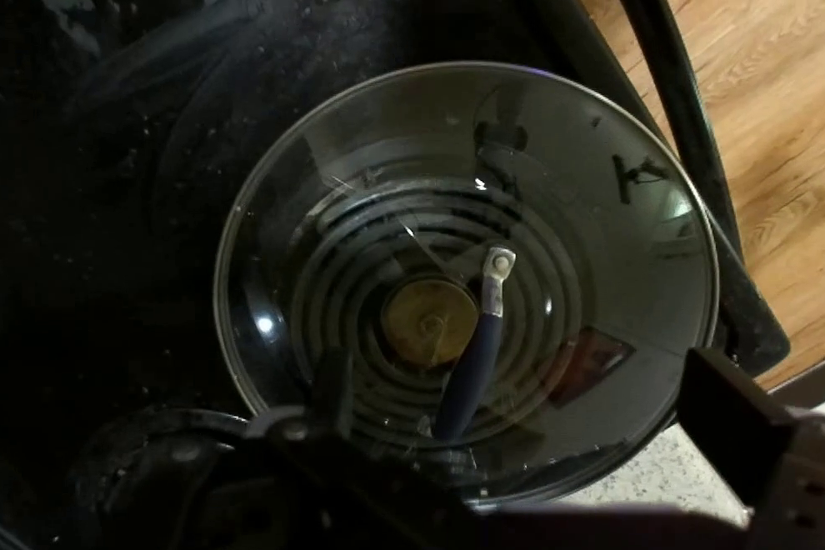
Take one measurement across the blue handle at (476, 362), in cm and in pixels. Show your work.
Actual size ~ 7.2 cm
Endpoints: (442, 441), (497, 316)
Size in the image = sqrt((497 - 442)**2 + (441 - 316)**2) = 137 px
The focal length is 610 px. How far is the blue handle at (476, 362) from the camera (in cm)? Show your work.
Distance from the camera = focal length * actual size / size in the image = 610 * 7.2 / 137 = 32.1 cm
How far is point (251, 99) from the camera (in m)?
0.346
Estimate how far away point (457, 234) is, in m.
0.366
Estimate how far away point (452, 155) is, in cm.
34.9
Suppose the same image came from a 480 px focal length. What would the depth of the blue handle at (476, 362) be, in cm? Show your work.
Distance from the camera = focal length * actual size / size in the image = 480 * 7.2 / 137 = 25.2 cm
